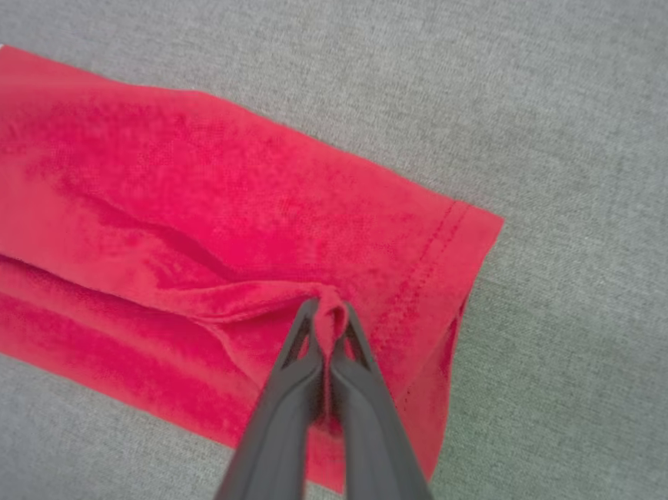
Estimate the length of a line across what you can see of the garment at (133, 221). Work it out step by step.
Physical span ≈ 12.2 cm
Edge pixels: (71, 378), (186, 91)
Apparent span = √((186 - 71)² + (378 - 91)²) = 309 px
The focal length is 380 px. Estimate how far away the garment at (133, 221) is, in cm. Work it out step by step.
Distance from the camera = focal length · physical span / apparent span = 380 · 12.2 / 309 = 15.0 cm
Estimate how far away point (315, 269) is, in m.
0.135
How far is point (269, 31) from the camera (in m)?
0.165
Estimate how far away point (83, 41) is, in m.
0.176
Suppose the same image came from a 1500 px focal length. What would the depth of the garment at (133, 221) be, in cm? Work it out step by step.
Distance from the camera = focal length · physical span / apparent span = 1500 · 12.2 / 309 = 59.2 cm
